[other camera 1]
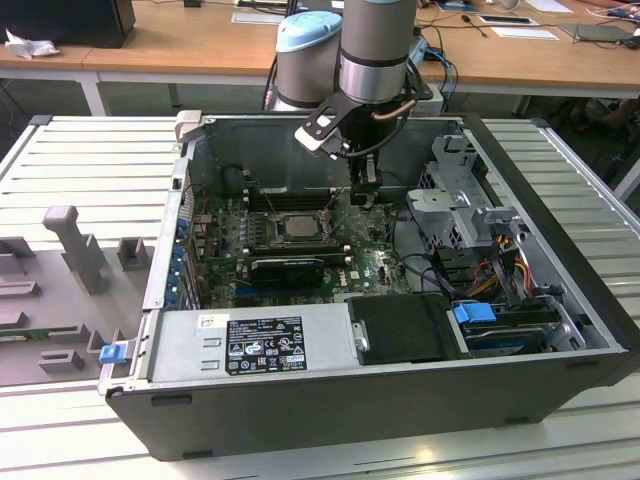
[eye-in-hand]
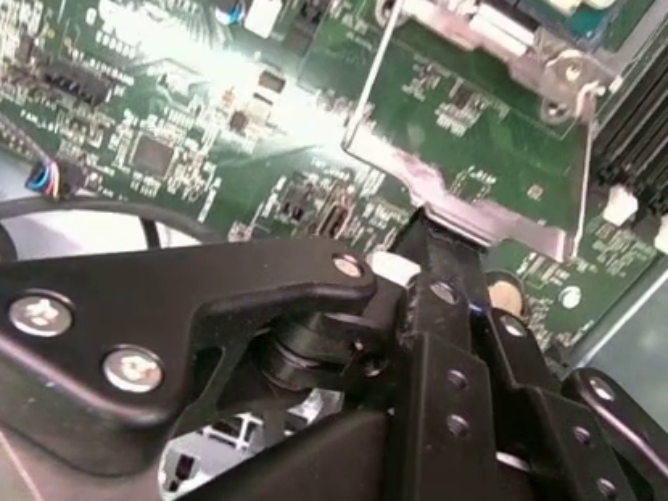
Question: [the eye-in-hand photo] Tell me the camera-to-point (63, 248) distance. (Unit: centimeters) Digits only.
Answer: 24.4

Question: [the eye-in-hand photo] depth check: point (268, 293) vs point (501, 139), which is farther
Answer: point (501, 139)

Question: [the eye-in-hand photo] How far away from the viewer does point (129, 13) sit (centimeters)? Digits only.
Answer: 18.5

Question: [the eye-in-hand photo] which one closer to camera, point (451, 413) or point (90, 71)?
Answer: point (451, 413)

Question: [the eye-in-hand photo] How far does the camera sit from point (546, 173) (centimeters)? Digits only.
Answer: 19.8

